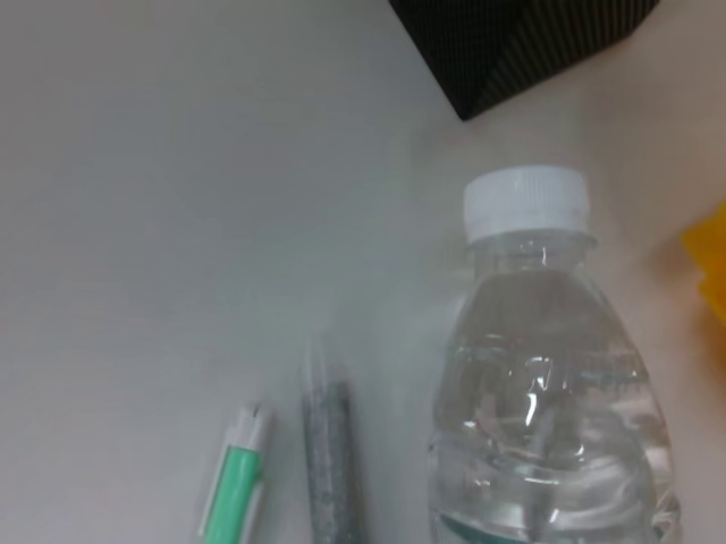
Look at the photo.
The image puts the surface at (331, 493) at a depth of 18.5 cm.
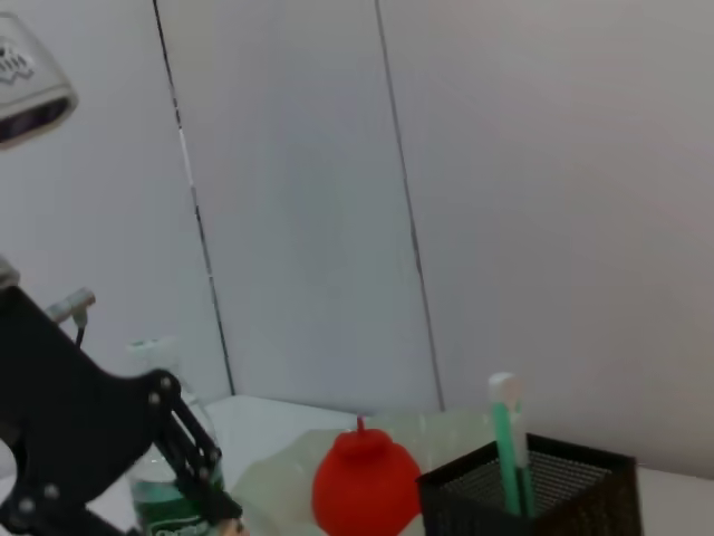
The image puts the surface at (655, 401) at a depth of 54.4 cm.
